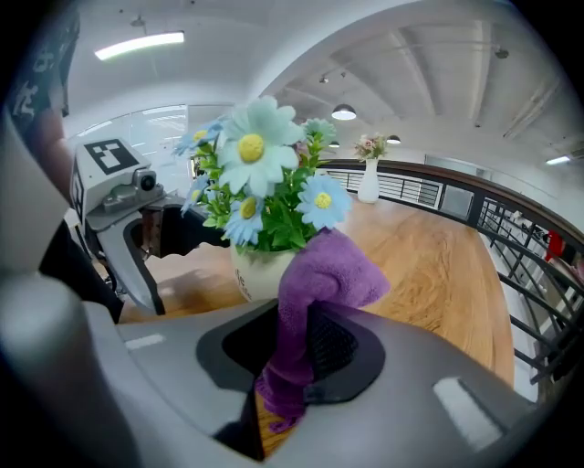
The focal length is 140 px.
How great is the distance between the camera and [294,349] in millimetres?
95

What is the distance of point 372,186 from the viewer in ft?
1.85

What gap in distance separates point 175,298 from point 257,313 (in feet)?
0.53

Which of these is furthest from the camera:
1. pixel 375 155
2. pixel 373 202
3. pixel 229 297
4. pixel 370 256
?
pixel 373 202

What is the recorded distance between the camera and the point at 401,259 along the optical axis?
0.715 ft

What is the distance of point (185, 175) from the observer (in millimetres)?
2117

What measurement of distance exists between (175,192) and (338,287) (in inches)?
119.45

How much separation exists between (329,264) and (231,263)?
18.0cm

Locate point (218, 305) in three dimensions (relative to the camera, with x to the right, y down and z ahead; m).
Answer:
(-0.093, 0.091, 0.144)

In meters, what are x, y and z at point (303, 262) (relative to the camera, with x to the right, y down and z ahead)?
(0.007, 0.024, 0.104)

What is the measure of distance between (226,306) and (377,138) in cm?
71.9

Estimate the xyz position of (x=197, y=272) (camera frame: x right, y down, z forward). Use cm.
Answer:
(-15.9, 6.8, 19.4)

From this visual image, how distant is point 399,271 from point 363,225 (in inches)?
7.56

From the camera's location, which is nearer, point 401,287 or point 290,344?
point 290,344

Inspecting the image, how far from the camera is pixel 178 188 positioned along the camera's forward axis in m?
2.10

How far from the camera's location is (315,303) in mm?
96

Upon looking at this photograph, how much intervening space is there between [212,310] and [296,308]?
0.11 meters

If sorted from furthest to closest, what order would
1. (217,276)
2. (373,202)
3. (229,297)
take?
(373,202)
(217,276)
(229,297)

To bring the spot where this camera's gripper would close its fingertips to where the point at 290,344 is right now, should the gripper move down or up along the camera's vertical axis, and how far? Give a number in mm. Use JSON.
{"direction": "down", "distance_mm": 40}

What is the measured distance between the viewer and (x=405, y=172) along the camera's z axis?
605mm

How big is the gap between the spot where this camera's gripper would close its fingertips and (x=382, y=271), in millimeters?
173

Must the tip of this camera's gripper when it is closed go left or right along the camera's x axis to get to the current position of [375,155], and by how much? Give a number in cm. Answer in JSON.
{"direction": "right", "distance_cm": 35.0}

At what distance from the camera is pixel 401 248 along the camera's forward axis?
25.0 cm

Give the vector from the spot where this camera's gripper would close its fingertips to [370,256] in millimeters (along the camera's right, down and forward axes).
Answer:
(145, -7, 127)

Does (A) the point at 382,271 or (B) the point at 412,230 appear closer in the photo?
(A) the point at 382,271

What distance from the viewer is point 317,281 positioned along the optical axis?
0.10 metres

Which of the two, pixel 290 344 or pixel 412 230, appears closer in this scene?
pixel 290 344
